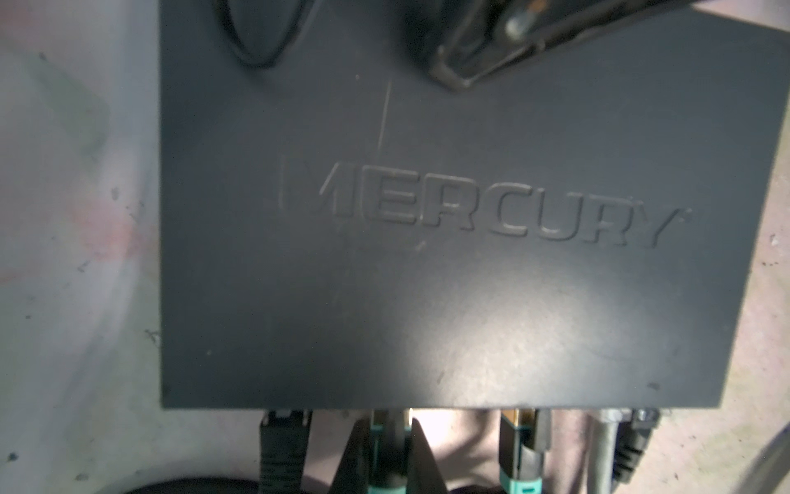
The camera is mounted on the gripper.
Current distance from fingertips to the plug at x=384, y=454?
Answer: 0.014 m
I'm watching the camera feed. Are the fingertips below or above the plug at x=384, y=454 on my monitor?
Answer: above
